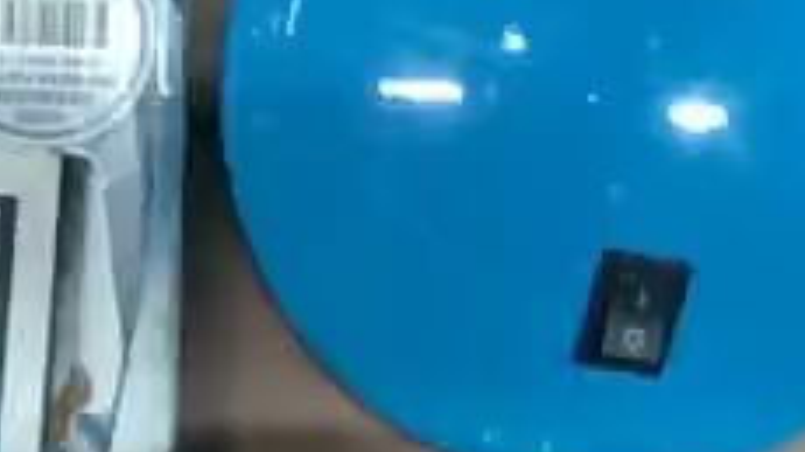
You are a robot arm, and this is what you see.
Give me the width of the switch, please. 14 mm
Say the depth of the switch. 213 mm
